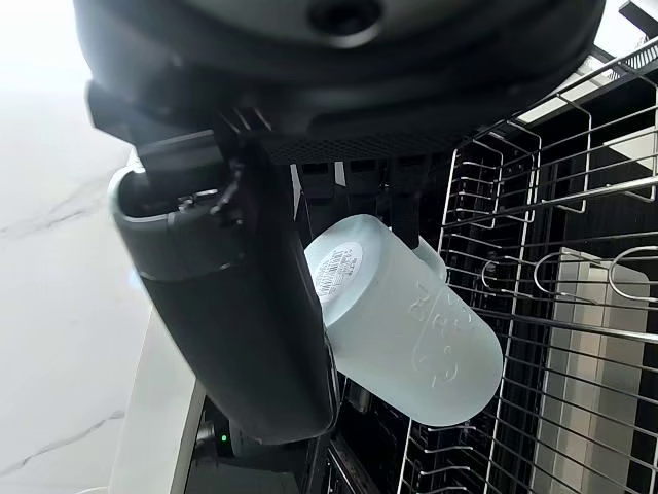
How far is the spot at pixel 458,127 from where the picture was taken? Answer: 5.3 centimetres
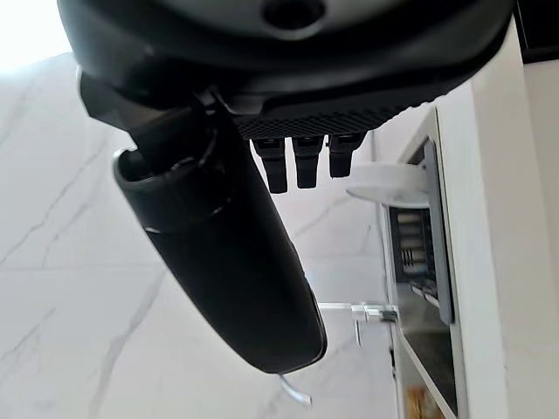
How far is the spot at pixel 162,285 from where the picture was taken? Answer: 80.4 centimetres
